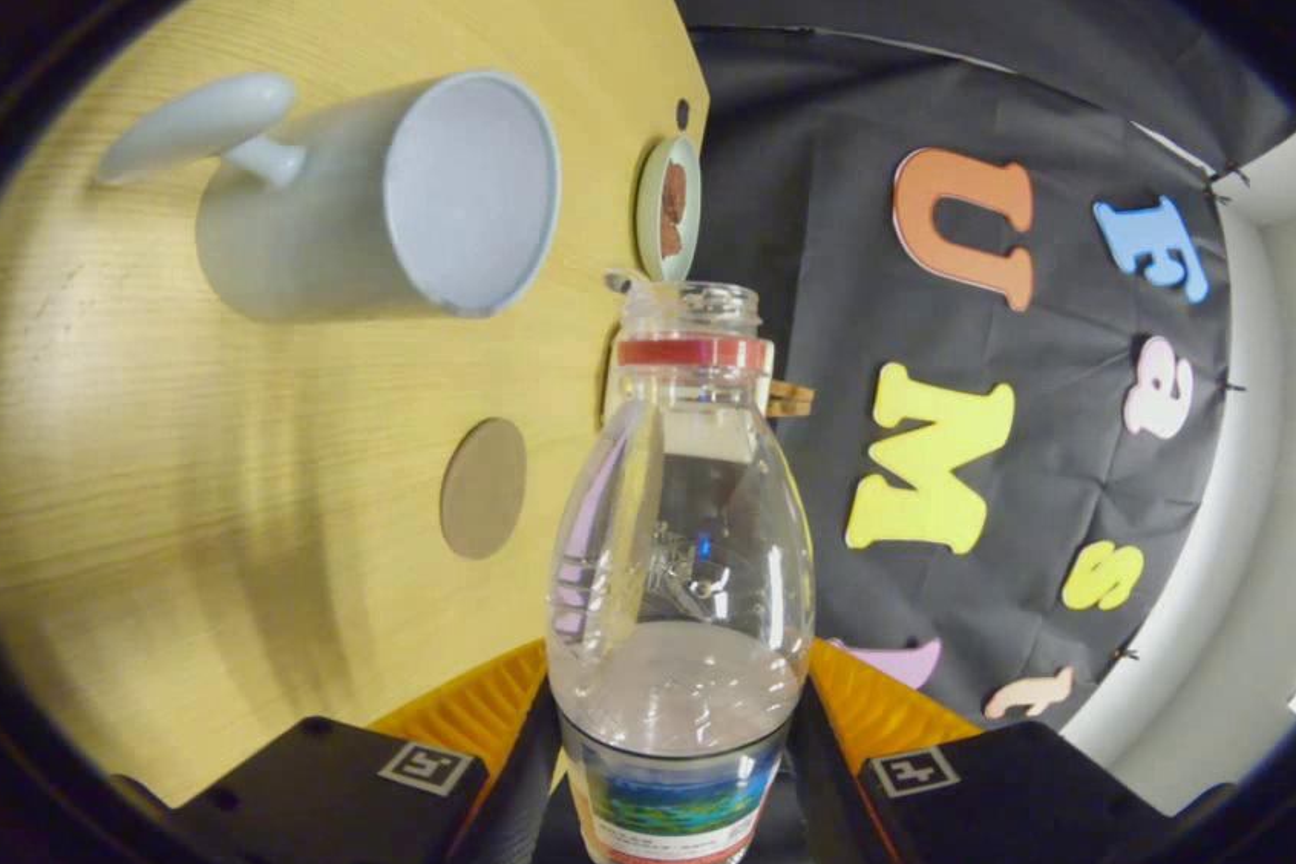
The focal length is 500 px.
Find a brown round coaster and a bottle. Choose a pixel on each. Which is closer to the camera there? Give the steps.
Brown round coaster: at (481, 506), depth ≈ 36.0 cm
Bottle: at (679, 601), depth ≈ 9.4 cm
Compare the depths: 9.4 < 36.0
Answer: bottle
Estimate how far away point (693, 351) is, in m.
0.10
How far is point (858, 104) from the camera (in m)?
0.66
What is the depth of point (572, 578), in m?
0.10
